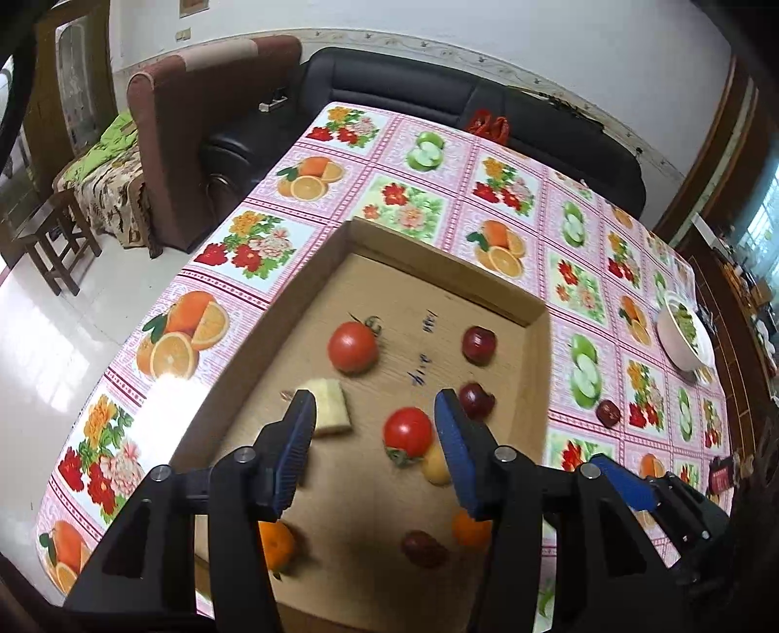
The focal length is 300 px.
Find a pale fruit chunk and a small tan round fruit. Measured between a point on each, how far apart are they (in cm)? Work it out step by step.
Pale fruit chunk: at (331, 405), depth ≈ 17.3 cm
Small tan round fruit: at (434, 462), depth ≈ 16.7 cm
Offset across the image ≈ 7.3 cm
Depth offset = 17.3 − 16.7 = 0.6 cm
Distance = √(offset across the image² + depth offset²) = √(7.3² + 0.6²) = 7.3 cm
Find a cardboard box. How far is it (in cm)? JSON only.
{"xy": [353, 511], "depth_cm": 16.0}
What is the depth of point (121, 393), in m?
0.17
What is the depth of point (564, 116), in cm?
97.0
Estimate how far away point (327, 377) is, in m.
0.21
